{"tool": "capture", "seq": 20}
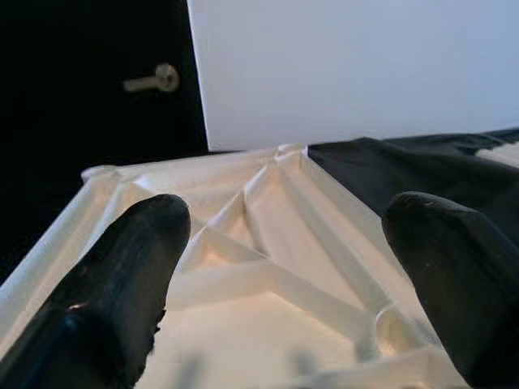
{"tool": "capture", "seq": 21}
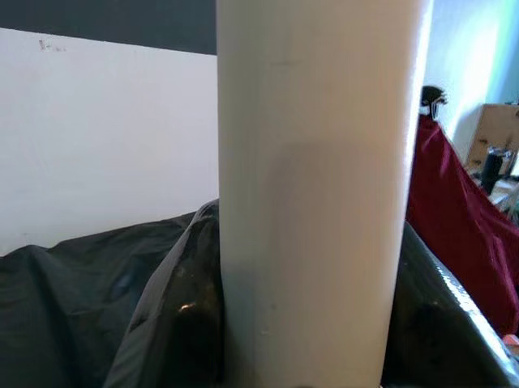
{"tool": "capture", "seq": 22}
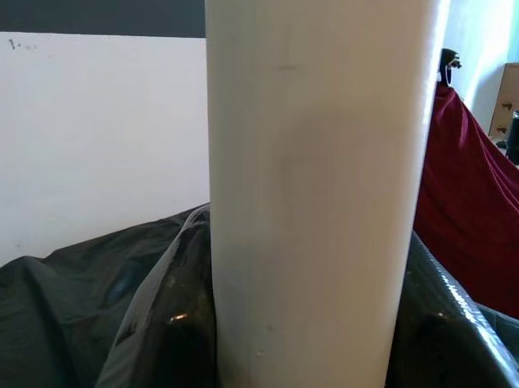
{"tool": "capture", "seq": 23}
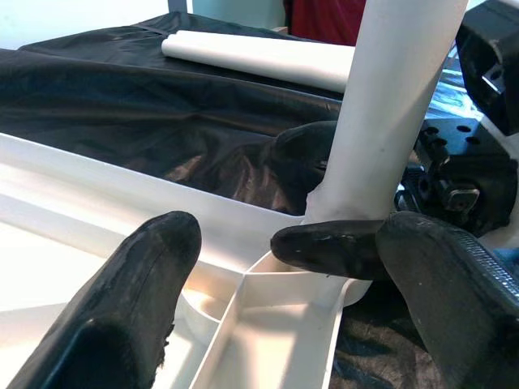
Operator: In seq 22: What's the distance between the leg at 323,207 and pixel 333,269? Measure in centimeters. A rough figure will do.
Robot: 1 centimeter
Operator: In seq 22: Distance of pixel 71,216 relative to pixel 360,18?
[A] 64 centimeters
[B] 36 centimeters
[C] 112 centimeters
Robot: [A] 64 centimeters
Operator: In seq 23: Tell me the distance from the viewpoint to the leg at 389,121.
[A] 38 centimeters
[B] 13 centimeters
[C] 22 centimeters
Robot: [B] 13 centimeters
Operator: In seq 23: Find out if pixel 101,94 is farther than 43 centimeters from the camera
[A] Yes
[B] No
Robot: [B] No
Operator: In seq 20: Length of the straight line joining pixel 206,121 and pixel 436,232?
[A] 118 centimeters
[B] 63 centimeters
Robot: [B] 63 centimeters
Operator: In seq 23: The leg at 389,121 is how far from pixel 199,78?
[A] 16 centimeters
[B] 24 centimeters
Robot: [B] 24 centimeters
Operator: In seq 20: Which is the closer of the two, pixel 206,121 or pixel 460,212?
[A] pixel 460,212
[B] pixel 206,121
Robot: [A] pixel 460,212
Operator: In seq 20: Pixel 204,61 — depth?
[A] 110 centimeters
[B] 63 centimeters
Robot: [B] 63 centimeters
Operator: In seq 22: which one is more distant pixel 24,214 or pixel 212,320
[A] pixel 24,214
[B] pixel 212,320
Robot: [A] pixel 24,214
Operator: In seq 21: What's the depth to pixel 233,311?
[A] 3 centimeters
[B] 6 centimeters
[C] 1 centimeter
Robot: [B] 6 centimeters
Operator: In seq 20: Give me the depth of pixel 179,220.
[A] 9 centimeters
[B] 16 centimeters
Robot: [A] 9 centimeters
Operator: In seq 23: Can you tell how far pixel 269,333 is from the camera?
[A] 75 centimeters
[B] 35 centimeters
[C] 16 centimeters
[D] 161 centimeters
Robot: [C] 16 centimeters
